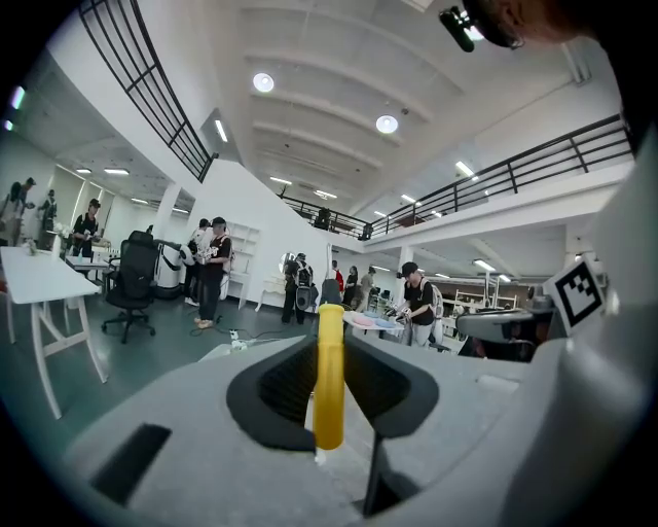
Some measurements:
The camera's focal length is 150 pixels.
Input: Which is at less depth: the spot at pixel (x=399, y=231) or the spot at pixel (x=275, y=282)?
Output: The spot at pixel (x=275, y=282)
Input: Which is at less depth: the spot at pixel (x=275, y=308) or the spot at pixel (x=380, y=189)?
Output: The spot at pixel (x=275, y=308)
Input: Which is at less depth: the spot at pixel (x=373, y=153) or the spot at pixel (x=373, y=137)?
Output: The spot at pixel (x=373, y=137)
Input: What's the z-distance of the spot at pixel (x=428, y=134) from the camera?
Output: 3.5m
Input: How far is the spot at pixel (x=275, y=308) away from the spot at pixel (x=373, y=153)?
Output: 6.8m
